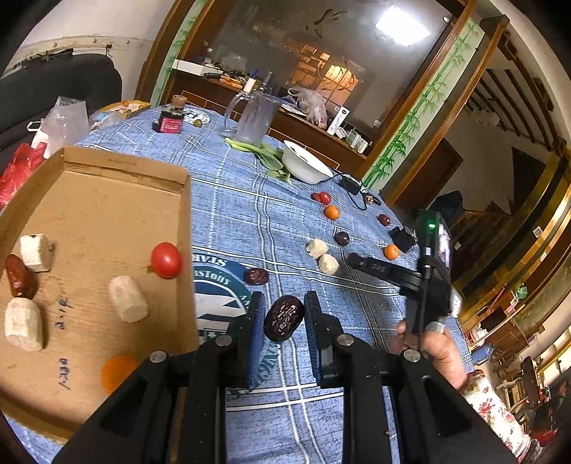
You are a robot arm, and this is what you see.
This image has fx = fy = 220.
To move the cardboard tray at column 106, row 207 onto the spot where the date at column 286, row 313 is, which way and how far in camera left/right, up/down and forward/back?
right: 20.7 centimeters / down: 7.8 centimeters / back: 7.5 centimeters
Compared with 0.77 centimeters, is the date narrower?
no
